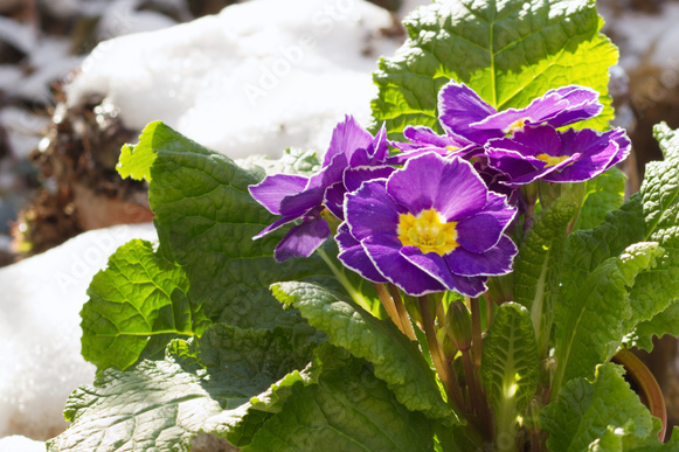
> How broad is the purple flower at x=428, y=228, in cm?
4.1 cm
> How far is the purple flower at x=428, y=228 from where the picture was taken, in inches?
13.4 in
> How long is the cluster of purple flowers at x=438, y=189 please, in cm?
9.4 cm
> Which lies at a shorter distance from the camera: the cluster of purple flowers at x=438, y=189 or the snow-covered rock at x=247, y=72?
The cluster of purple flowers
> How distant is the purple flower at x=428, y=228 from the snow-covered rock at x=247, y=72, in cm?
25.7 cm
